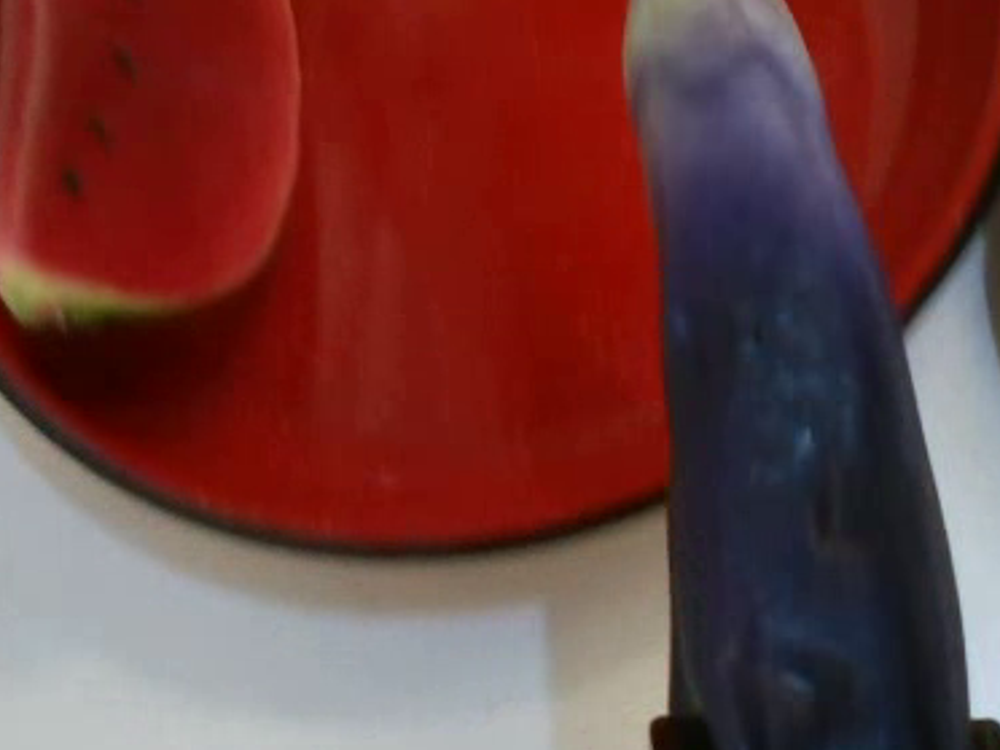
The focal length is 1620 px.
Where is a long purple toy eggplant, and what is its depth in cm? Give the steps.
Pixel: (813, 571)
Edges: (673, 481), (925, 461)
Size in pixels = √((925 − 673)² + (481 − 461)²) = 253 px
Physical size ≈ 2.6 cm
Distance from the camera = focal length × physical size ÷ size in pixels = 1620 × 2.6 ÷ 253 = 16.6 cm
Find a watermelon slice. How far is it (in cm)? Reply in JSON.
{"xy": [149, 73], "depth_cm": 32.8}
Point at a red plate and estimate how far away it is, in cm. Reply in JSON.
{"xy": [436, 375], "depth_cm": 35.7}
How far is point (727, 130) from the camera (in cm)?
17.8
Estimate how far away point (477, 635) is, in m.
0.34
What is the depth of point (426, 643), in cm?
34.6
